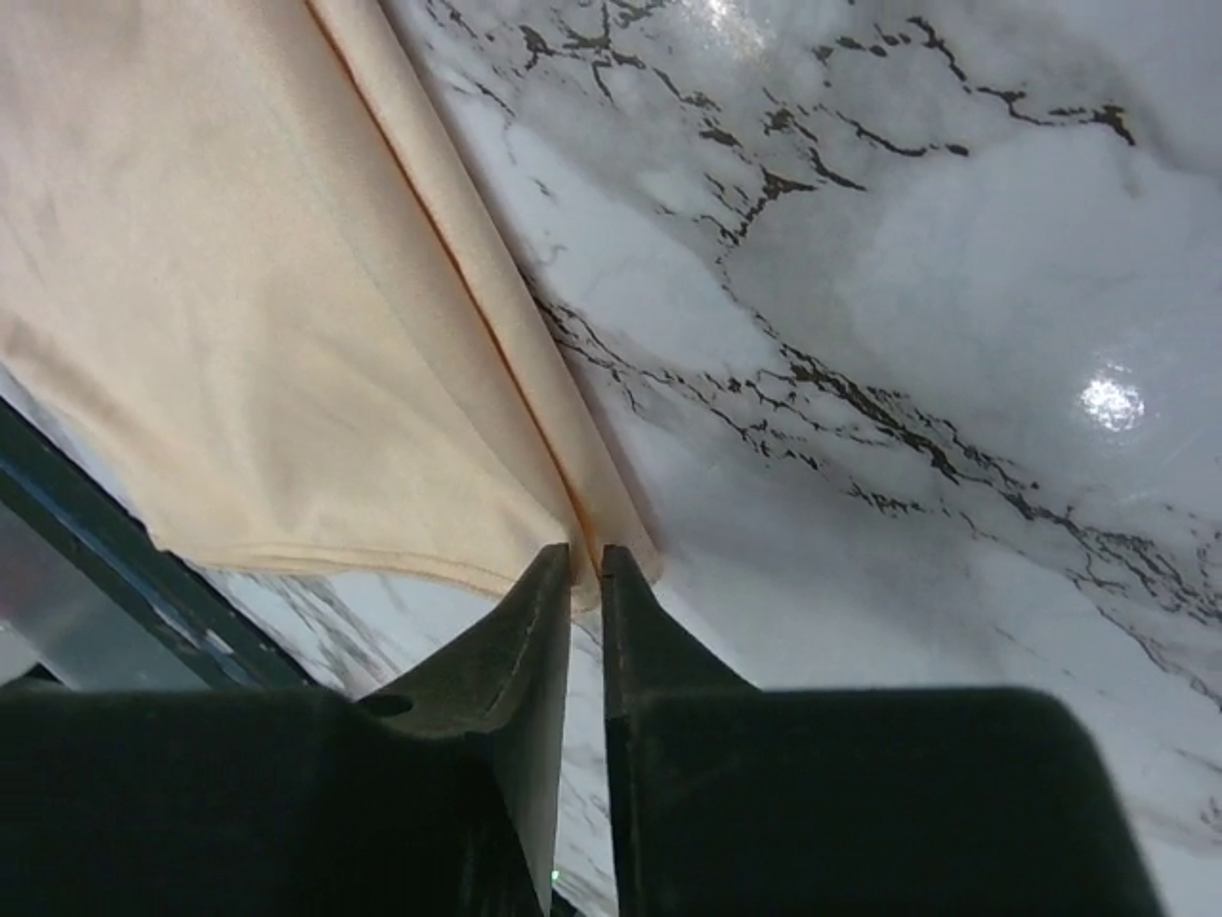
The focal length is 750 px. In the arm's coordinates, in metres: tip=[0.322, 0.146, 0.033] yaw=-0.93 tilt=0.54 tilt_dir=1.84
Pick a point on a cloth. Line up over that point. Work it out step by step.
Cloth: pixel (264, 297)
Where the gripper would land: (612, 527)
Error right in the picture ≈ -0.096 m
Error up in the picture ≈ 0.028 m
Picture right, in the arm's axes = (cos(yaw), sin(yaw)) = (cos(-0.93), sin(-0.93)) = (0.598, -0.802)
Picture up, in the arm's axes = (-sin(yaw), cos(yaw)) = (0.802, 0.598)
Move = error right × picture right + error up × picture up = -0.096 × (0.598, -0.802) + 0.028 × (0.802, 0.598) = (-0.035, 0.094) m
New position = tip + move = (0.322, 0.146) + (-0.035, 0.094) = (0.287, 0.240) m
Length of the move = √((-0.035)² + 0.094²) = 0.100 m
Already lined up (within 0.02 m)? 0.100 ≥ 0.02, so no
